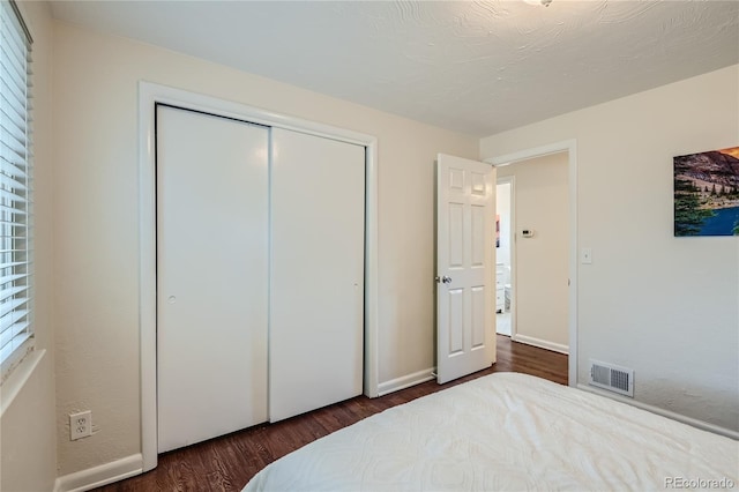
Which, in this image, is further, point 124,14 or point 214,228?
point 214,228

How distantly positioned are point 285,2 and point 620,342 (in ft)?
9.81

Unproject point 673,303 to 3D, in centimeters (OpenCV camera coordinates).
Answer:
(200, 38, 227)

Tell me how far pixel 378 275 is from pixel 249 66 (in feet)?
5.51

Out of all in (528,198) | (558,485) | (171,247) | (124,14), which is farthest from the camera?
(528,198)

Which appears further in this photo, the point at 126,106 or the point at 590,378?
the point at 590,378

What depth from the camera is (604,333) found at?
8.52ft

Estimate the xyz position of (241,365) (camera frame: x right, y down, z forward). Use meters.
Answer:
(-0.82, 0.77, 2.22)

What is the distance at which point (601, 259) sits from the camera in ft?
8.61

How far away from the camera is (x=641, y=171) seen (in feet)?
7.91

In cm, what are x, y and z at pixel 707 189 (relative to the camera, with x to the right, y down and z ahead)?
(208, -35, 213)

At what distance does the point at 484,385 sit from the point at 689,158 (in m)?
2.00

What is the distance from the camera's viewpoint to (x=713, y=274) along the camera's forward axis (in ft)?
6.94

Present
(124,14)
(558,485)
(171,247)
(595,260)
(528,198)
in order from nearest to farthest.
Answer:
1. (558,485)
2. (124,14)
3. (171,247)
4. (595,260)
5. (528,198)

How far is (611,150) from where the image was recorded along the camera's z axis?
2.56 meters

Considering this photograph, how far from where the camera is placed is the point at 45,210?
60.4 inches

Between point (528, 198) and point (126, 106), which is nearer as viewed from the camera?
point (126, 106)

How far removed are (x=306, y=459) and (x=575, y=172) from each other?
2.80 metres

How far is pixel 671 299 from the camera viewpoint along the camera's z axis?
2.28m

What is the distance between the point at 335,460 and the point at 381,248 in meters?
1.85

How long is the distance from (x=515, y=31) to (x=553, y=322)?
335 centimetres

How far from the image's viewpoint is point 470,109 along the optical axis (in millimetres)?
2717

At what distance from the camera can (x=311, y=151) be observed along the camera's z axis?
2.46m
